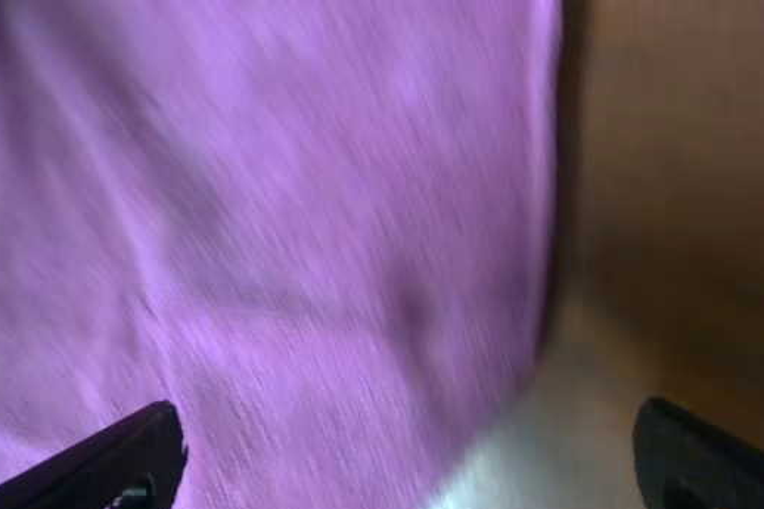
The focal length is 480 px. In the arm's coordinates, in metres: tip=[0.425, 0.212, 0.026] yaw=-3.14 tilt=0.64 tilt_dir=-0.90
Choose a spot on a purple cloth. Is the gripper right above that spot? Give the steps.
Purple cloth: at (244, 186)
Going straight down, the gripper lands at: (456, 402)
Gap right in the picture ~ -0.073 m
Gap up in the picture ~ 0.063 m
Picture right, in the arm's axes = (cos(yaw), sin(yaw)) = (cos(-3.14), sin(-3.14)) = (-1.000, -0.002)
Picture up, in the arm's axes = (-sin(yaw), cos(yaw)) = (0.002, -1.000)
Move = gap right * picture right + gap up * picture up = -0.073 * (-1.000, -0.002) + 0.063 * (0.002, -1.000) = (0.073, -0.063) m
Target = tip + move = (0.425, 0.212) + (0.073, -0.063) = (0.498, 0.149) m
Length of the move = sqrt(0.073**2 + (-0.063)**2) = 0.096 m
Lined up (within 0.02 m)? 0.096 >= 0.02, so no
